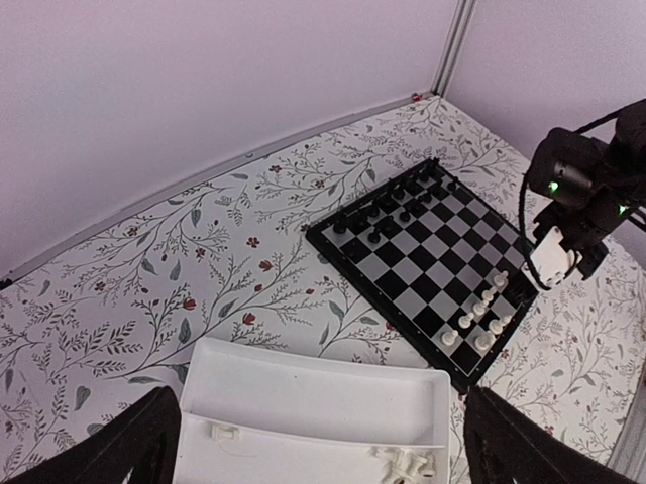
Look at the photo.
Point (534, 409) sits 335mm from the camera.
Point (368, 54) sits 586mm from the camera.
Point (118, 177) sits 429mm from the camera.
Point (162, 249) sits 420mm from the camera.
